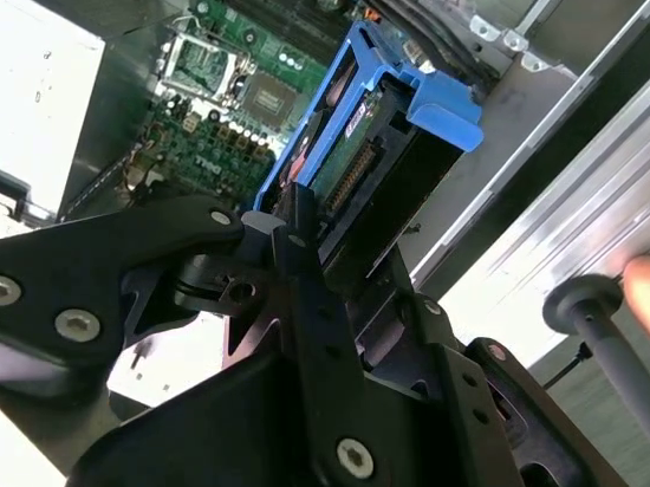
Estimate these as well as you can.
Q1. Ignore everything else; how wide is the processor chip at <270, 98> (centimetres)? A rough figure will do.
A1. around 4 centimetres

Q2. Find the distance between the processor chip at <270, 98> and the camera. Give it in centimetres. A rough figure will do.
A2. around 41 centimetres

